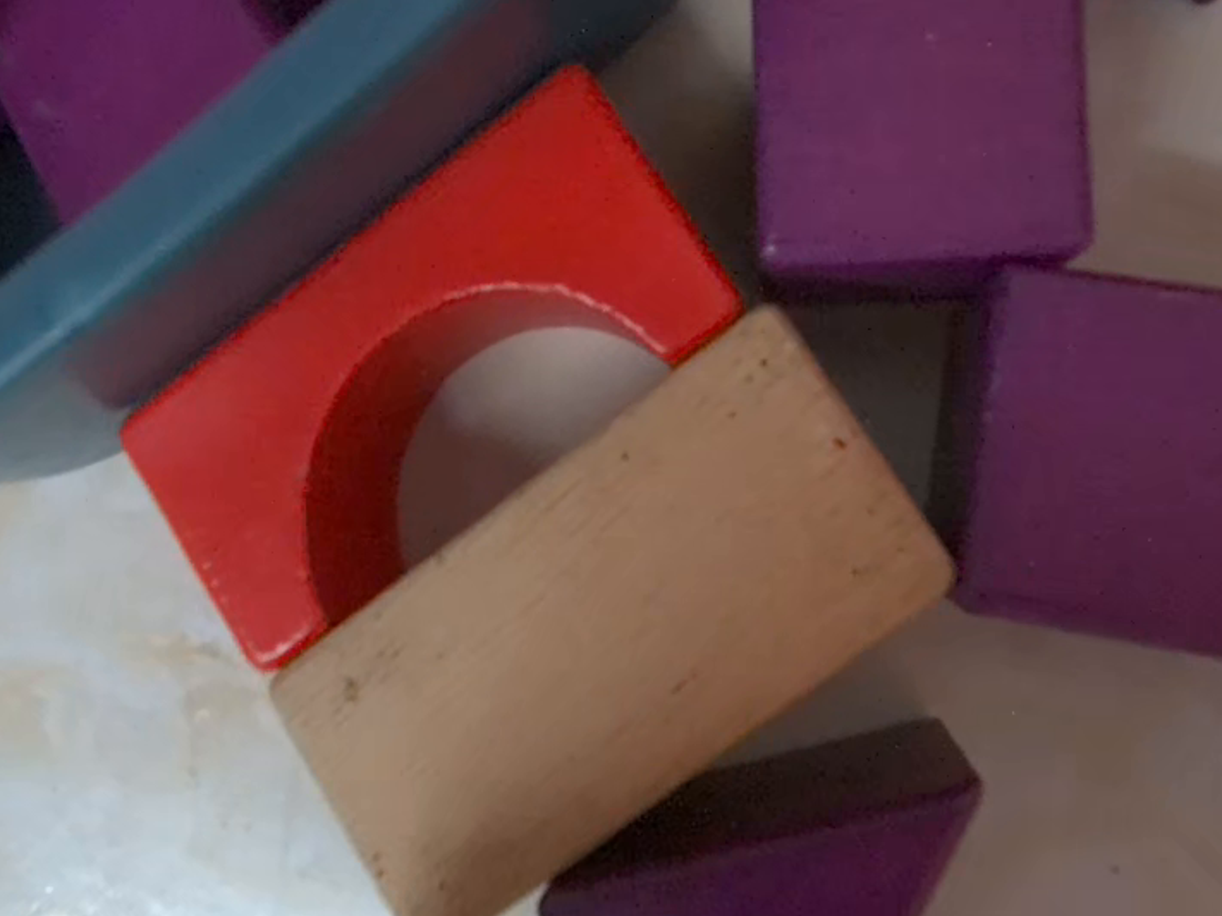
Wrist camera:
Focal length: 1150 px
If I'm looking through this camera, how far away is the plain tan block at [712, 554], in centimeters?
About 10.5 cm.

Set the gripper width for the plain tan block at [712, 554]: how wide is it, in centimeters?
About 2.8 cm.

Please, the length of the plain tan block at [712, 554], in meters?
About 0.059 m.

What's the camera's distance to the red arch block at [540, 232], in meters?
About 0.110 m.

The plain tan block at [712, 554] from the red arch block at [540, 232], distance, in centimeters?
About 3.3 cm.

